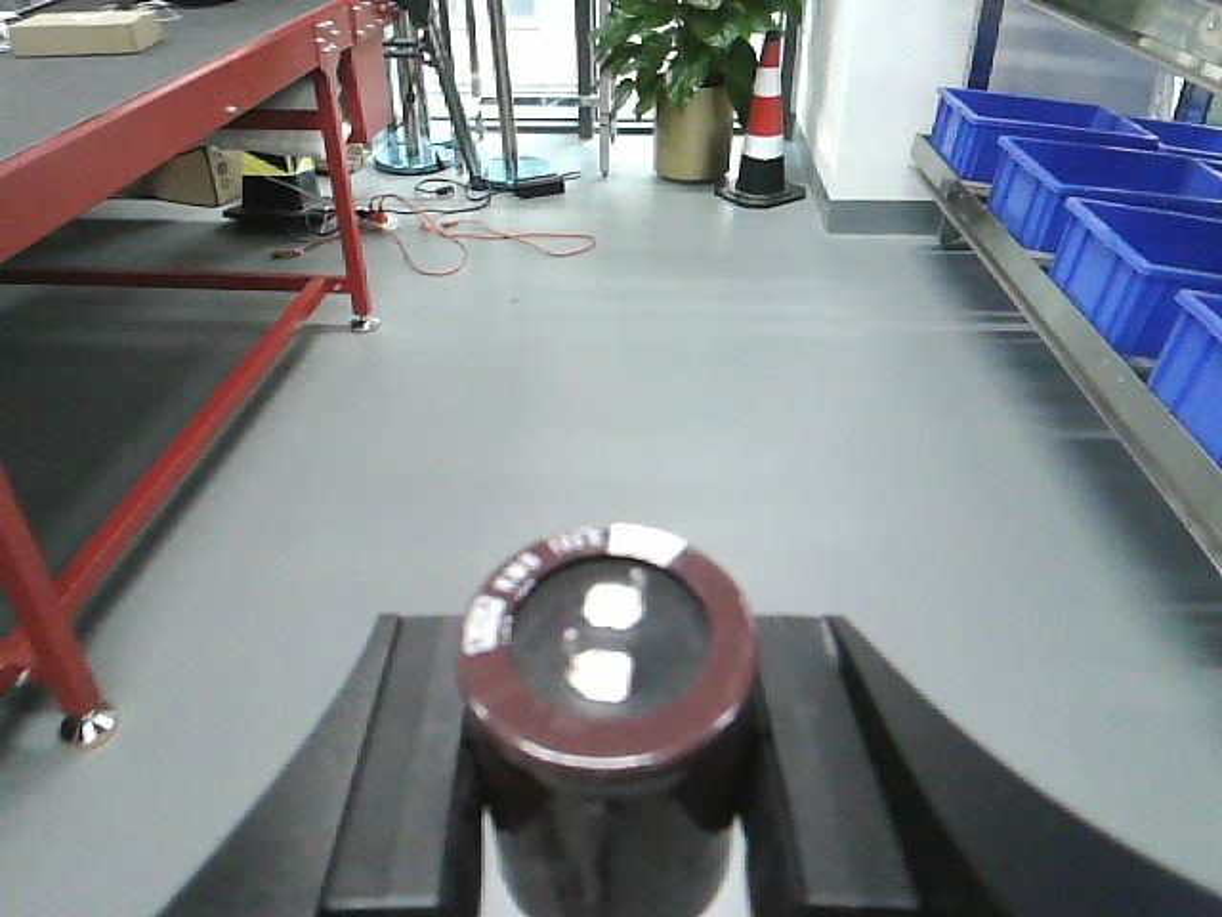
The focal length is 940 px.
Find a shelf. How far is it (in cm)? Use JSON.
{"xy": [1070, 316], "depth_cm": 174.9}
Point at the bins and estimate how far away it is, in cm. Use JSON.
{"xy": [1127, 251], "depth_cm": 159.2}
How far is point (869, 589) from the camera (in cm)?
165.2
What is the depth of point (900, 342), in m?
2.390
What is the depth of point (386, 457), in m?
2.033
